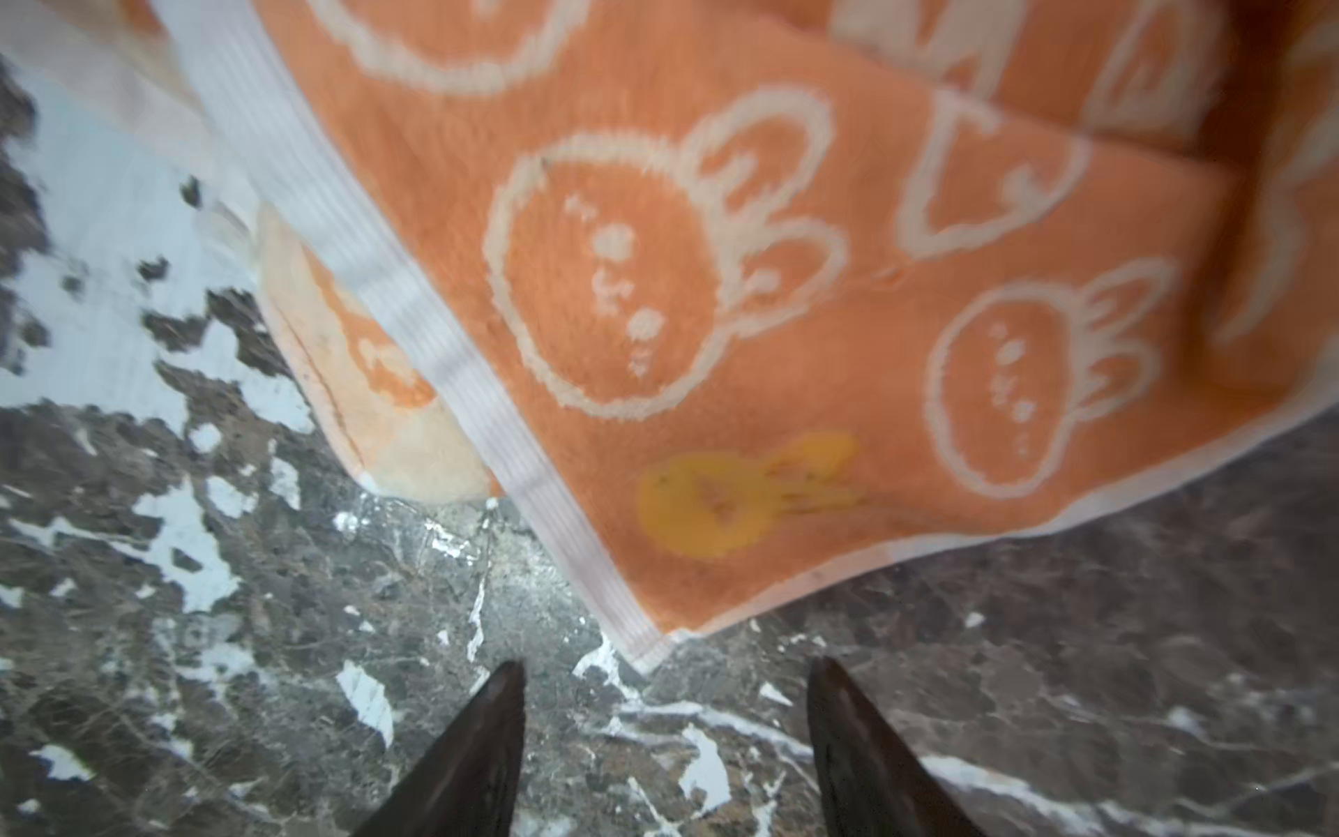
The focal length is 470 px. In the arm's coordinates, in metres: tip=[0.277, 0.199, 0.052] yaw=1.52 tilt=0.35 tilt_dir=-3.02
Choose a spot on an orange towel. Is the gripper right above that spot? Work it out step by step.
Orange towel: pixel (792, 309)
Spot straight below the gripper: (669, 594)
Gap right in the image ≈ 0.025 m
Gap up in the image ≈ 0.070 m
Image right, in the arm's axes = (cos(yaw), sin(yaw)) = (cos(1.52), sin(1.52)) = (0.051, 0.999)
Image up, in the arm's axes = (-sin(yaw), cos(yaw)) = (-0.999, 0.051)
Move = gap right * image right + gap up * image up = 0.025 * (0.051, 0.999) + 0.070 * (-0.999, 0.051) = (-0.069, 0.029) m
Target = tip + move = (0.277, 0.199) + (-0.069, 0.029) = (0.208, 0.228) m
Distance to move = sqrt((-0.069)^2 + 0.029^2) = 0.075 m
Lined up (within 0.02 m)? 0.075 >= 0.02, so no
